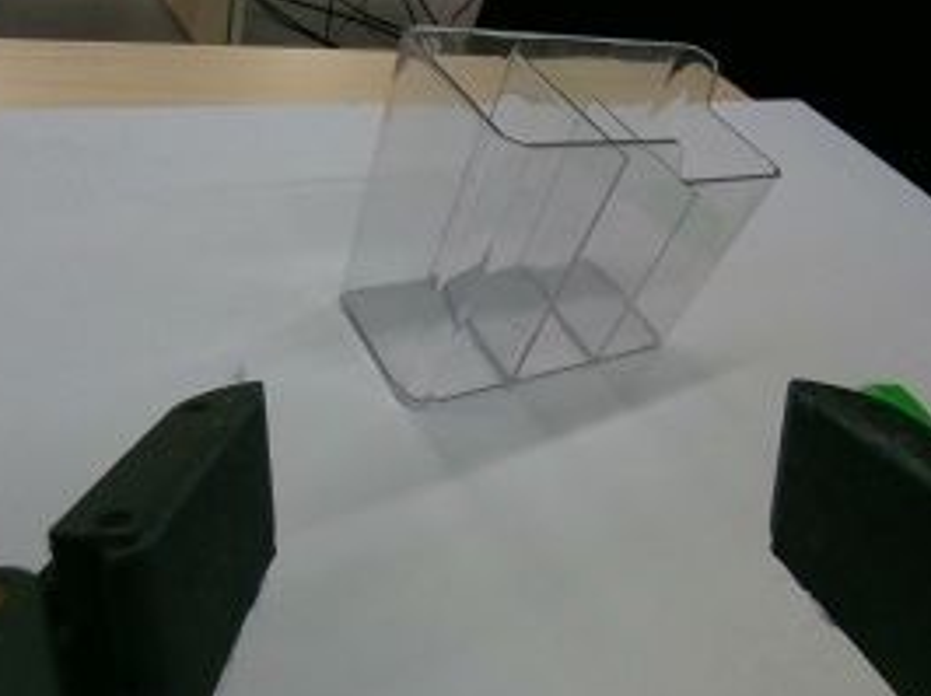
### The organizer — depth (centimeters)?
Roughly 20.3 cm.

### Set the gripper width for the organizer: how wide is it (centimeters)?
Roughly 13.2 cm.

